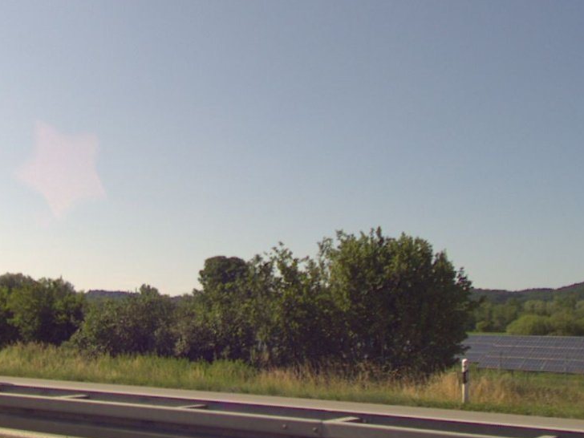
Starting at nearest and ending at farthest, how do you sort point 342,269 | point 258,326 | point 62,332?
point 342,269 → point 258,326 → point 62,332

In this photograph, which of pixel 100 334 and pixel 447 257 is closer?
pixel 447 257

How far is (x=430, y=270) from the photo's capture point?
90.9ft

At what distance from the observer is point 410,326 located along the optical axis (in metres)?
27.0

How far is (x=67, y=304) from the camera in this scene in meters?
38.0

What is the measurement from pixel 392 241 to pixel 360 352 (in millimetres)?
4100

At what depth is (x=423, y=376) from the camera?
2742 centimetres

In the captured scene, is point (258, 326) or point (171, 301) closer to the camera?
point (258, 326)

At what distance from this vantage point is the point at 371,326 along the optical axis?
92.9 feet

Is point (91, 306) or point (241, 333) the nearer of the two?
point (241, 333)

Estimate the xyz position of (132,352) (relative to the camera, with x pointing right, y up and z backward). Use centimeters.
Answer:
(-668, -550, -3327)

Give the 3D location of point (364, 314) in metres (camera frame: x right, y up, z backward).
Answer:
(2.43, -3.18, -28.06)

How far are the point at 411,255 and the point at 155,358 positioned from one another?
10505 mm

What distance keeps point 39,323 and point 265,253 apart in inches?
540

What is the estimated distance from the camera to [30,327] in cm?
3720

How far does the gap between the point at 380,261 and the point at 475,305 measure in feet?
12.2

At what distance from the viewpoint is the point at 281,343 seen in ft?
99.3

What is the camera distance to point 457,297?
94.5 ft

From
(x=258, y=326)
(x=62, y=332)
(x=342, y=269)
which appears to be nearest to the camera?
(x=342, y=269)

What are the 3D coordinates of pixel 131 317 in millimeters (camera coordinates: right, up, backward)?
(-6652, -3995, -33076)

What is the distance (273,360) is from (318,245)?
4.61 metres

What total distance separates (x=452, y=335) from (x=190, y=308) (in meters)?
11.8

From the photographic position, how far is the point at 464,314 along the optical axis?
27631 mm
